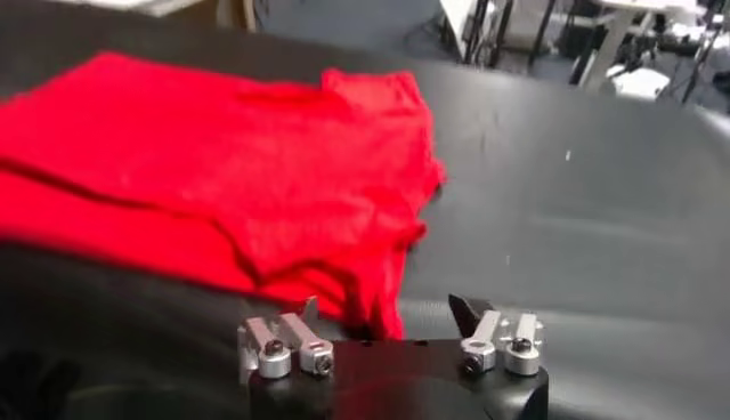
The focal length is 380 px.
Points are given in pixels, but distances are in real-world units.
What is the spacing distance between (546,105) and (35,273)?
645mm

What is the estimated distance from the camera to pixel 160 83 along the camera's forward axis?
509 millimetres

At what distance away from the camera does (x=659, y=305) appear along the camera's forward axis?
0.31 meters

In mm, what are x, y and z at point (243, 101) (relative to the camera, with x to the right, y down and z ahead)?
(-163, -152, 492)

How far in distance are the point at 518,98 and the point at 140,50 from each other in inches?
24.18

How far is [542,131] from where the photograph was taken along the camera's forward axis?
1.693 ft

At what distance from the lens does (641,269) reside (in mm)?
339

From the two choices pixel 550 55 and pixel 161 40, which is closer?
pixel 161 40

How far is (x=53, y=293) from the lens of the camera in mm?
277

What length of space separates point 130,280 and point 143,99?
0.948 feet

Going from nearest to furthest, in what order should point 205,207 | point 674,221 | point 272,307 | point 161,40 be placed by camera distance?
point 272,307
point 205,207
point 674,221
point 161,40

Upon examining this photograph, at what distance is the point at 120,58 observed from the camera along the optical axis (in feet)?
1.79

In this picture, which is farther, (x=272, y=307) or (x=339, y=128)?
(x=339, y=128)

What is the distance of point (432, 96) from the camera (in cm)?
56.7

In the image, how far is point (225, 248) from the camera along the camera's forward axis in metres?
0.31

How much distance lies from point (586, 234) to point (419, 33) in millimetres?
3491

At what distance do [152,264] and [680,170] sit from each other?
60.0 cm

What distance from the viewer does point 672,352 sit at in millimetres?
279

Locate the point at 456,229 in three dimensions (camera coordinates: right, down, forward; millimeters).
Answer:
(85, 13, 359)

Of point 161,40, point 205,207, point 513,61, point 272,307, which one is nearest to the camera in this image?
point 272,307

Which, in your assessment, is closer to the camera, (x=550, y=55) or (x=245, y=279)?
(x=245, y=279)

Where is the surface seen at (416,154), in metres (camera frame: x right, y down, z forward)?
(0.056, -0.070, 0.425)

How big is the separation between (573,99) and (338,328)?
54.9 cm
